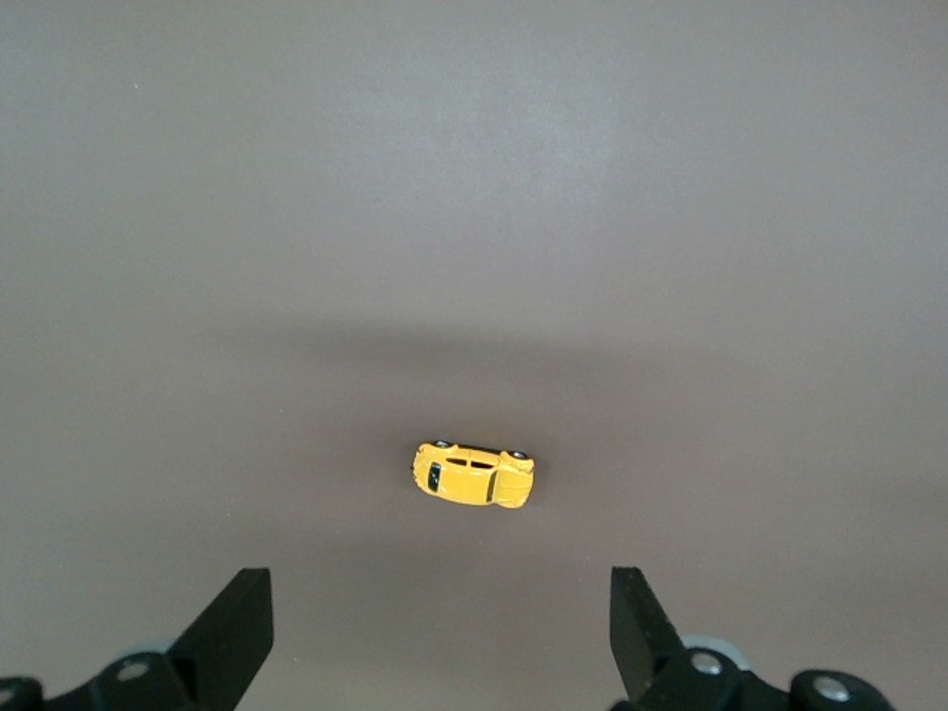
Does the car fit in 1 in of space side to side?
Answer:
no
From the image, estimate how long the car really is. Measure in inches.
Answer:
4.1
What depth does the camera see the car at? Measure in inches.
Answer:
19.0
